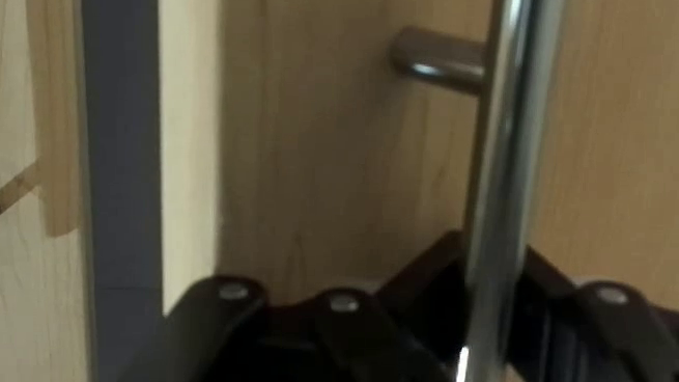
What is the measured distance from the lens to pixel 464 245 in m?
0.141

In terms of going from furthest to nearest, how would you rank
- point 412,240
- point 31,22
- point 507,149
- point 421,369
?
point 31,22, point 412,240, point 507,149, point 421,369

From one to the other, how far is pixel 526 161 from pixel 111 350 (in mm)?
357

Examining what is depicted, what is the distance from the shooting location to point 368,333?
11.5 centimetres

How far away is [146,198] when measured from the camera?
0.410 metres

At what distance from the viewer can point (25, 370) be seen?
16.61 inches

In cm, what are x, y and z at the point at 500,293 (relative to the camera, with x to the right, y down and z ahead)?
(3.0, 1.9, 14.0)

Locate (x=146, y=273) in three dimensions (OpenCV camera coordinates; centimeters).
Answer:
(-10.8, 4.6, 42.6)

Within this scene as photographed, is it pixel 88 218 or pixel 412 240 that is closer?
pixel 412 240

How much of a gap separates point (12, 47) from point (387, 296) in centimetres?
28.7

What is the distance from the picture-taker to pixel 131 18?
14.73 inches

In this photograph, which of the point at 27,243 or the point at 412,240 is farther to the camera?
the point at 27,243

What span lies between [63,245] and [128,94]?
0.279 ft

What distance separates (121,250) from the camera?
41.6cm

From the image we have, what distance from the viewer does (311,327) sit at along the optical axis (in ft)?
0.386

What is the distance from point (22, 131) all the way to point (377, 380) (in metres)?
0.316

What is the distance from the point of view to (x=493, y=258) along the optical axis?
0.452ft
